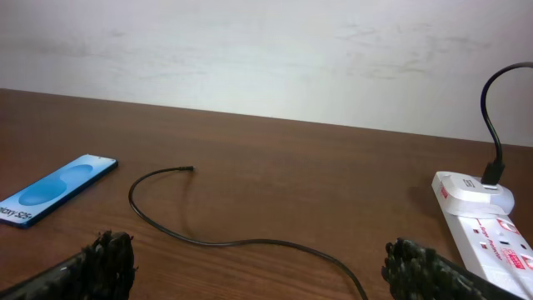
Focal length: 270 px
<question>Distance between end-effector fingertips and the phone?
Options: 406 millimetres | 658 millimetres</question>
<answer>406 millimetres</answer>
